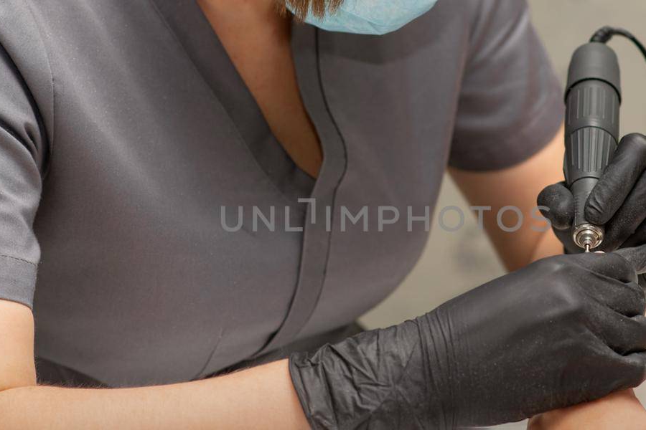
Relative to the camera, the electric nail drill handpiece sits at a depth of 28.9 inches.
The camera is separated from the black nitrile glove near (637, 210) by 28.8 inches.
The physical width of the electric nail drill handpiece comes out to 1.3 inches.
